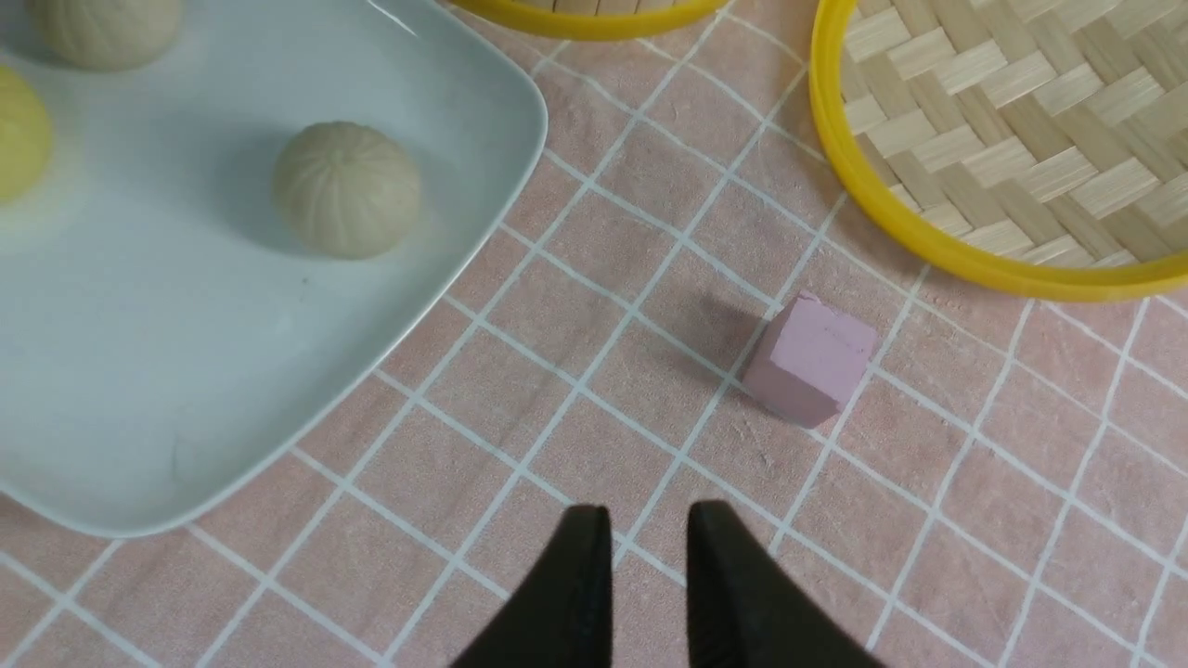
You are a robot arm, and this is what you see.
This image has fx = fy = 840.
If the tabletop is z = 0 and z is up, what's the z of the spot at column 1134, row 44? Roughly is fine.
~4 cm.
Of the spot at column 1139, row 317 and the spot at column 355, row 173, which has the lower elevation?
The spot at column 1139, row 317.
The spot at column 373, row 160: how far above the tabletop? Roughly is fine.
~4 cm.
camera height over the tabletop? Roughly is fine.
~31 cm.
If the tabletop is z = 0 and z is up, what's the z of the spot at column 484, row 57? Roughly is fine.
~2 cm.
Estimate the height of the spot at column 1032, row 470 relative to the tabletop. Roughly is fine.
~0 cm.
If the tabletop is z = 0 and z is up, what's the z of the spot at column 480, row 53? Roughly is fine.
~2 cm.
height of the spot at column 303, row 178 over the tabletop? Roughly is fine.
~4 cm.
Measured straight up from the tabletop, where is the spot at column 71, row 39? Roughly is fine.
~3 cm.
